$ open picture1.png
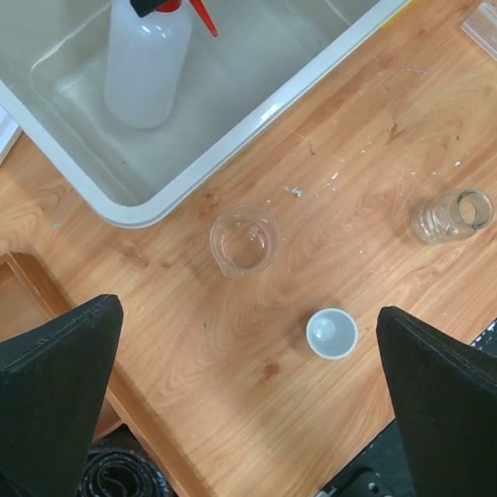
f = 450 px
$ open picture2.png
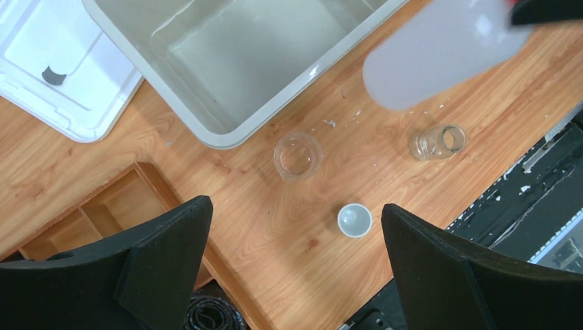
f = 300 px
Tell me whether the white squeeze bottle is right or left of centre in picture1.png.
left
